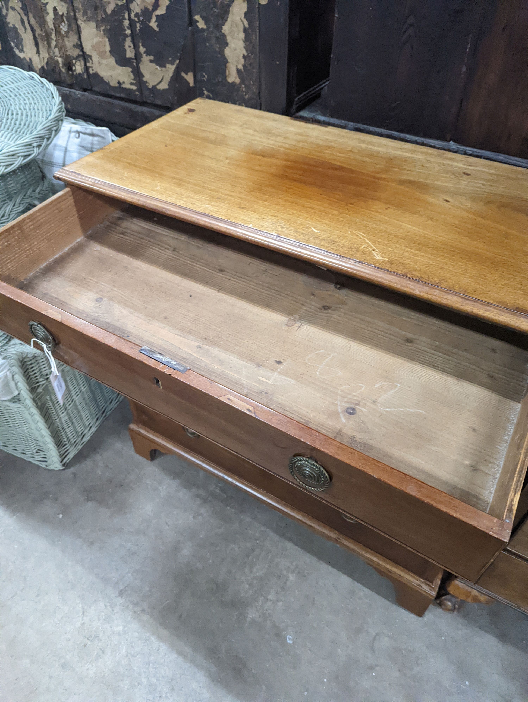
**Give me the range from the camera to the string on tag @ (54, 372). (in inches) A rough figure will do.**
Close to 41 inches.

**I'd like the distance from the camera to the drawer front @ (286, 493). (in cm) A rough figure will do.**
That's 117 centimeters.

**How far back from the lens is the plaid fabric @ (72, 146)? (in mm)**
Roughly 1562 millimeters from the viewpoint.

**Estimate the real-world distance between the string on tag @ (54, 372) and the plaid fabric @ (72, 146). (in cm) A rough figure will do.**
approx 81 centimeters

